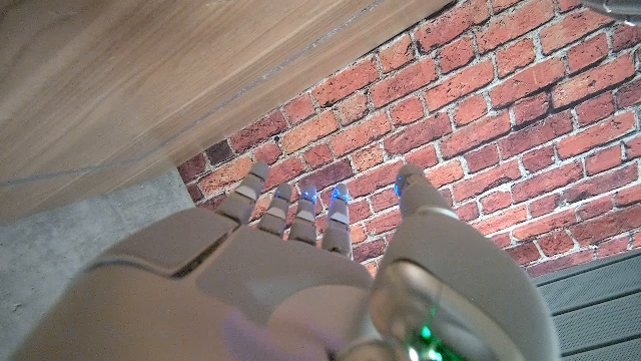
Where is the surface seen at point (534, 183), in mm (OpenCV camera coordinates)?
(609, -14, 647)

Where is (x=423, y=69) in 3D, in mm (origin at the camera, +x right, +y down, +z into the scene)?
(261, -290, 590)

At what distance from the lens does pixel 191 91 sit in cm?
31.1

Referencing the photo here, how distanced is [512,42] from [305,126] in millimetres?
560

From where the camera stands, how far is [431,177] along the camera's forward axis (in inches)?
26.13

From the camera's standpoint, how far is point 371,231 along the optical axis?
732 millimetres

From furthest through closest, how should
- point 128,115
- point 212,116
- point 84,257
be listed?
point 84,257
point 212,116
point 128,115

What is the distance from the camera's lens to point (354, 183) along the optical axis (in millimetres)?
691

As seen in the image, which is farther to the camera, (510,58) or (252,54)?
(510,58)

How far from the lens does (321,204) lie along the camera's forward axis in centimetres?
72.3

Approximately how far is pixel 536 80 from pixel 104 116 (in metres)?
0.88

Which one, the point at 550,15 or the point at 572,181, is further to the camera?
the point at 572,181

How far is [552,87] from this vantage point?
0.58m

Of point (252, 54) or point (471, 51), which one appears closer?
point (252, 54)

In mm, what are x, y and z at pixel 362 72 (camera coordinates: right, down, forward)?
(102, -290, 605)

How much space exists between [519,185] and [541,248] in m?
0.21

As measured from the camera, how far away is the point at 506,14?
54.3cm

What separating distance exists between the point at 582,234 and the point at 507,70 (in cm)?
52.1

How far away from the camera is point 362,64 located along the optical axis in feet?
1.97

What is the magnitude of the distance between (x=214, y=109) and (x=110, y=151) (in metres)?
0.17

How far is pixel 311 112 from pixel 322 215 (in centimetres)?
29.8

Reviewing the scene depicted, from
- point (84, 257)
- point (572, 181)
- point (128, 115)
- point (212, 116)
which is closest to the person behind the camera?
point (128, 115)

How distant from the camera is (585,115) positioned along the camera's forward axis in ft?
1.92
